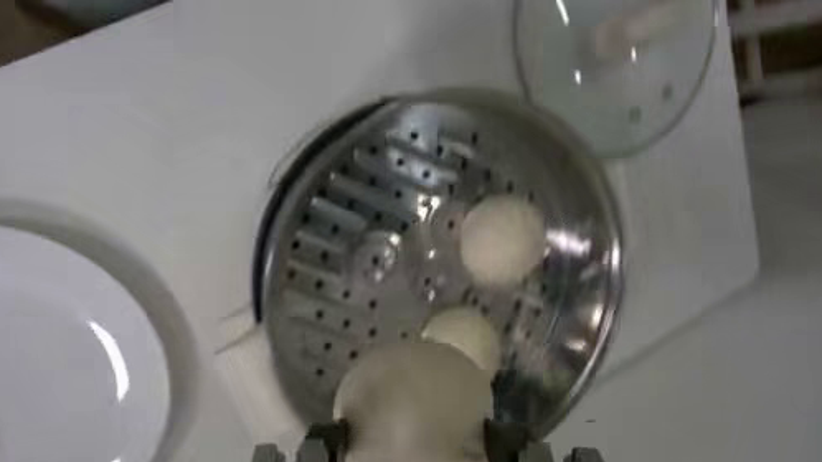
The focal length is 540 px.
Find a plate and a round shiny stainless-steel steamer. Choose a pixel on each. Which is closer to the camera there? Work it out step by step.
Plate: at (5, 334), depth ~ 49.3 cm
Round shiny stainless-steel steamer: at (357, 273), depth ~ 44.2 cm
Compare the depths: 44.2 < 49.3
Closer to the camera: round shiny stainless-steel steamer
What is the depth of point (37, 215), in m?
0.48
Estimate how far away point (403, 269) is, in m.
0.45
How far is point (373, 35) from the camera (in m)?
0.54
